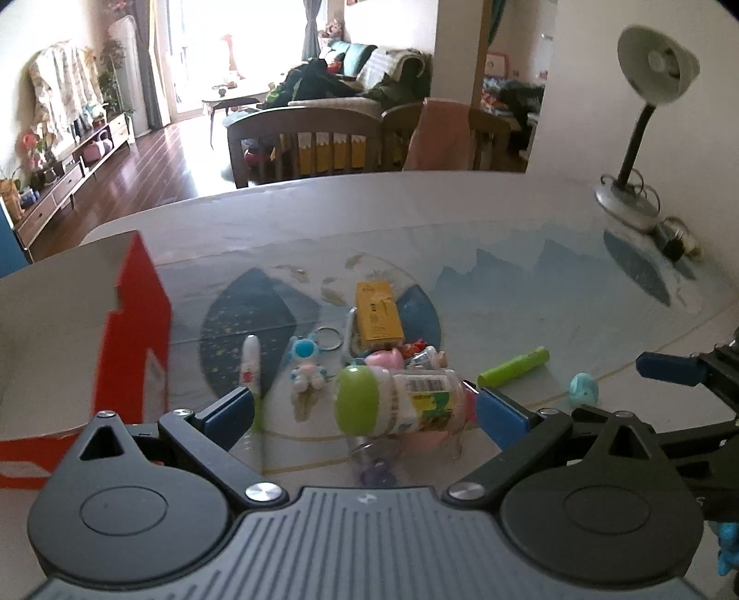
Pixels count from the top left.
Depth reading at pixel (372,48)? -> 89 inches.
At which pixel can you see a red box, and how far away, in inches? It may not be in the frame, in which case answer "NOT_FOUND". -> (134,332), 9 inches
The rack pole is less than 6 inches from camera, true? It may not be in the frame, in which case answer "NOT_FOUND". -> NOT_FOUND
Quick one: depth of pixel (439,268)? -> 16 inches.
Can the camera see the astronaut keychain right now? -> Yes.
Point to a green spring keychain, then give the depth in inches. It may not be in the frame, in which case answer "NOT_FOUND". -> NOT_FOUND
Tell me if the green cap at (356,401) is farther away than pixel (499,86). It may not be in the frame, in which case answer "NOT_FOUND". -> No.
